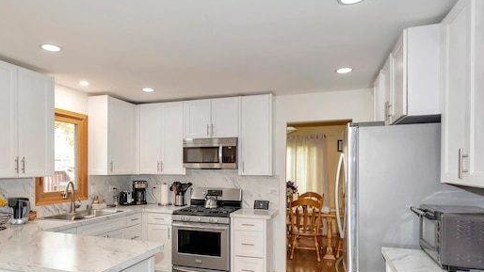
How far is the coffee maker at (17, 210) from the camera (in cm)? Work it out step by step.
Edge pixels: (19, 197), (19, 224)
Real span: about 25.5 cm
Apparent span = 224 - 197 = 27 px
Focal length: about 310 px
Depth = focal length * real span / apparent span = 310 * 25.5 / 27 = 292.8 cm
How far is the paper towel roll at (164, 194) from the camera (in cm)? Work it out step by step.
Edge pixels: (164, 183), (164, 205)
Real span: about 33.5 cm
Apparent span = 205 - 183 = 22 px
Depth = focal length * real span / apparent span = 310 * 33.5 / 22 = 472.0 cm
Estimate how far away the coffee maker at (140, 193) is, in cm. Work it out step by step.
Edge pixels: (140, 180), (140, 204)
Real span: about 36.6 cm
Apparent span = 204 - 180 = 24 px
Depth = focal length * real span / apparent span = 310 * 36.6 / 24 = 472.8 cm
